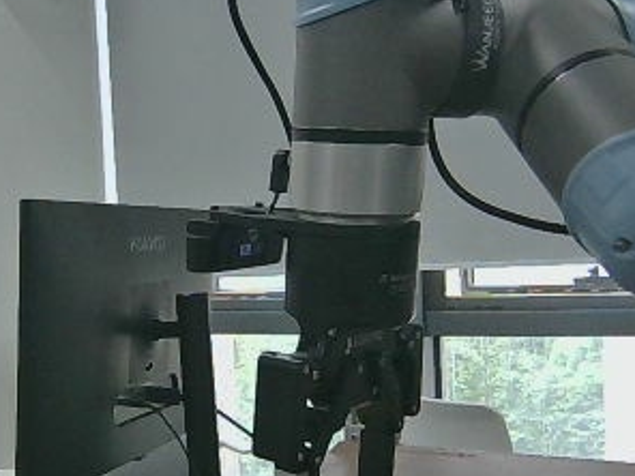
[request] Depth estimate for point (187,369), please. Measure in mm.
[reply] 1220 millimeters, roughly.
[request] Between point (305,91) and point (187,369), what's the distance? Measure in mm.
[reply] It comes to 739 millimeters.
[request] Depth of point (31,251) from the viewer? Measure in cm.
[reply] 97.5 centimeters.
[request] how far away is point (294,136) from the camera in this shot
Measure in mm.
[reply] I'd say 553 millimeters.
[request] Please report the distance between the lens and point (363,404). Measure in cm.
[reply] The camera is 59.2 centimeters from point (363,404).
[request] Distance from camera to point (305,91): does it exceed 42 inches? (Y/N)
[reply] N
